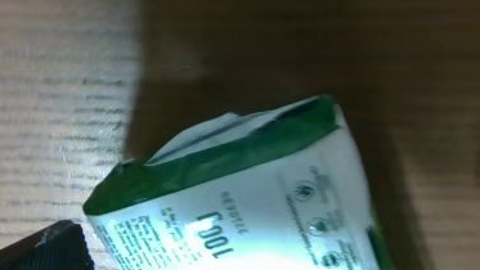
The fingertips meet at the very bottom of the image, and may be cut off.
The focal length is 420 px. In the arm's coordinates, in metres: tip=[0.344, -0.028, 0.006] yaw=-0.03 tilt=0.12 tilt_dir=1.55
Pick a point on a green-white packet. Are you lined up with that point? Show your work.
Green-white packet: at (232, 219)
Spot straight below the gripper: (280, 260)
Gap right in the picture ≈ -0.010 m
Gap up in the picture ≈ 0.017 m
Picture right, in the arm's axes = (cos(yaw), sin(yaw)) = (cos(-0.03), sin(-0.03)) = (1.000, -0.030)
Picture up, in the arm's axes = (-sin(yaw), cos(yaw)) = (0.030, 1.000)
Move = gap right × picture right + gap up × picture up = -0.010 × (1.000, -0.030) + 0.017 × (0.030, 1.000) = (-0.009, 0.017) m
New position = tip + move = (0.344, -0.028) + (-0.009, 0.017) = (0.335, -0.011) m
Length of the move = √((-0.009)² + 0.017²) = 0.019 m
Lined up (within 0.02 m)? 0.019 < 0.02, so yes
